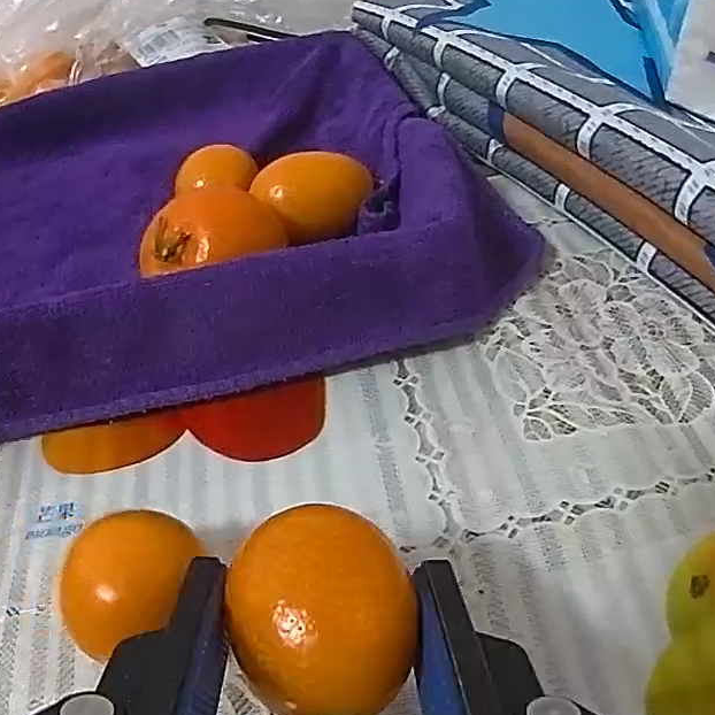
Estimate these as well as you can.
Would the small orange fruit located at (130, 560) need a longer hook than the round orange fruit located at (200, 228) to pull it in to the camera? no
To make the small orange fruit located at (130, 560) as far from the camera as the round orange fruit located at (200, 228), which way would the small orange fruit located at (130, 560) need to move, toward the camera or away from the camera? away from the camera
